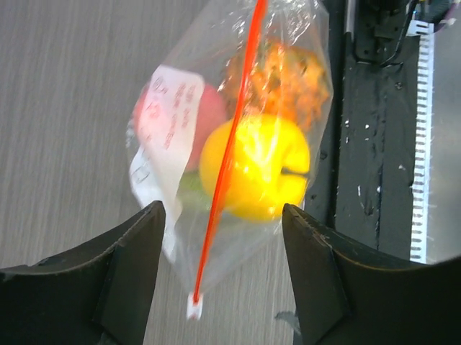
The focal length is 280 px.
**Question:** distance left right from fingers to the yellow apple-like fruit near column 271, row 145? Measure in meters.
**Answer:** 0.030 to the right

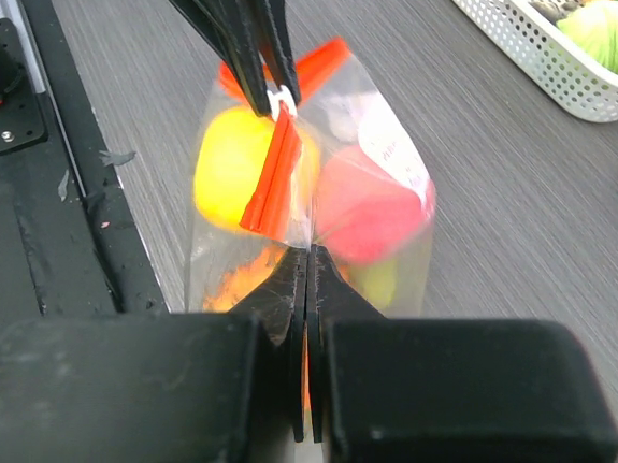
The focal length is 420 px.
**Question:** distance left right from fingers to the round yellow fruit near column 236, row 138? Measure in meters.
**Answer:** 0.039 to the left

